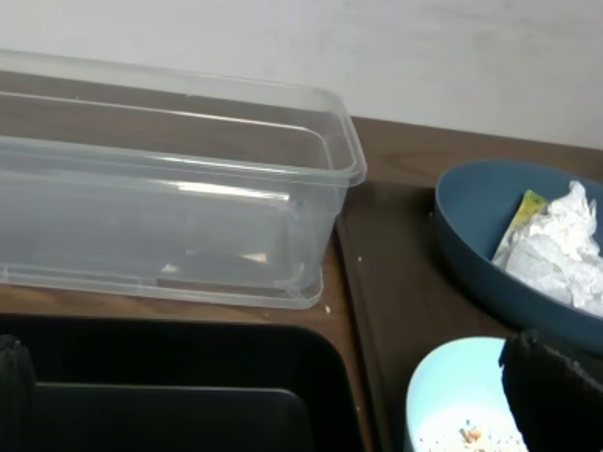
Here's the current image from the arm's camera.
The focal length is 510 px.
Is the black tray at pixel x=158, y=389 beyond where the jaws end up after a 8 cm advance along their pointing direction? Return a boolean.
true

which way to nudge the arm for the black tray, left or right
left

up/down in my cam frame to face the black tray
down

